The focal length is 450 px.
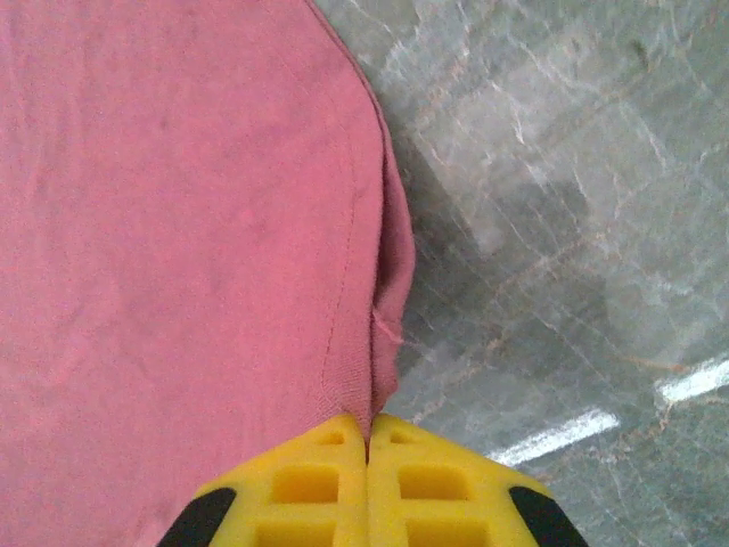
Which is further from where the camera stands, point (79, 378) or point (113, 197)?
point (79, 378)

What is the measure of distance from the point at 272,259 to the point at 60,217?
12.9 centimetres

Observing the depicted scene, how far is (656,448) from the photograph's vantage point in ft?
0.484

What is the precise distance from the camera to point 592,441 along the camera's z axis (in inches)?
6.04

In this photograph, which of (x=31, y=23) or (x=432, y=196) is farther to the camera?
(x=31, y=23)

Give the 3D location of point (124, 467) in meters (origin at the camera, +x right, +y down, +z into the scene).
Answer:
(-0.125, 0.101, 0.226)

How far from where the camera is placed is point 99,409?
23.1cm

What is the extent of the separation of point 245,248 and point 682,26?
17.1 cm

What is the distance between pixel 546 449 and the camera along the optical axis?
15.9 centimetres

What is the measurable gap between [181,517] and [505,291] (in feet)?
0.421

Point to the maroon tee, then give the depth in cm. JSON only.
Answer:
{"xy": [171, 228], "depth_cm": 20.3}

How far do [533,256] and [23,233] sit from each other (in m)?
0.260

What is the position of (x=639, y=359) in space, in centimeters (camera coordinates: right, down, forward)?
(9.0, 3.0, 14.6)

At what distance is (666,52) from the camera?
13.5 cm

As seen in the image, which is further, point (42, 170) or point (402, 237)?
point (42, 170)

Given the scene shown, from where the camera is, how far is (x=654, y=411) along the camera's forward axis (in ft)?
0.481

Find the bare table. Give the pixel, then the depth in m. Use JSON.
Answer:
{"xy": [547, 171], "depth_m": 0.150}

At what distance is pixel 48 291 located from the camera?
0.236 meters

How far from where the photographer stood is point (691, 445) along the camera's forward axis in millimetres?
144
